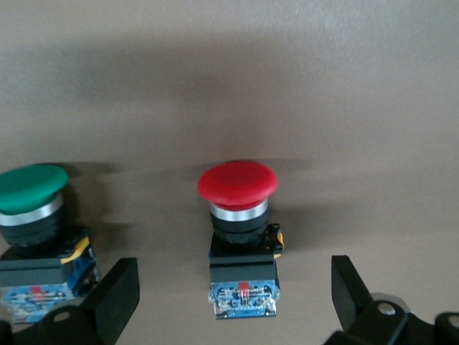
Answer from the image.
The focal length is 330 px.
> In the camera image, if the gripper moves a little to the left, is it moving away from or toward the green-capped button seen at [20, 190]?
toward
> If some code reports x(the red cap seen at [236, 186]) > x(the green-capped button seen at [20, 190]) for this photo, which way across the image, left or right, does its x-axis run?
right
